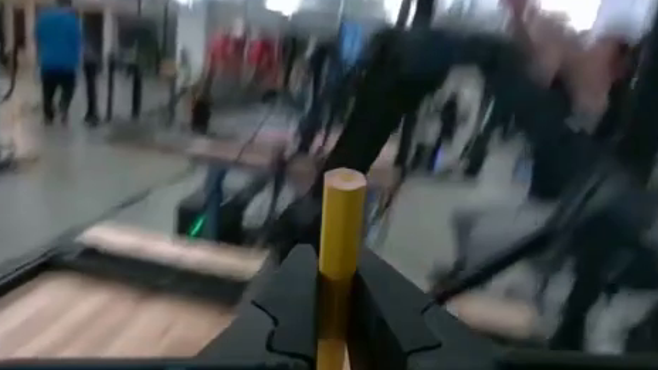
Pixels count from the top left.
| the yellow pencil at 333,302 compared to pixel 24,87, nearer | the yellow pencil at 333,302 |
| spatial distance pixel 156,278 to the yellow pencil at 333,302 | 66 centimetres |
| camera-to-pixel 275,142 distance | 200 centimetres |
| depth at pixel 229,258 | 81 centimetres |
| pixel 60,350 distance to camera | 50 centimetres |
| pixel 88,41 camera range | 471 centimetres |
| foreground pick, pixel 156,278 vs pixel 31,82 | pixel 156,278 |
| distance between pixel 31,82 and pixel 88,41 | 73 centimetres |
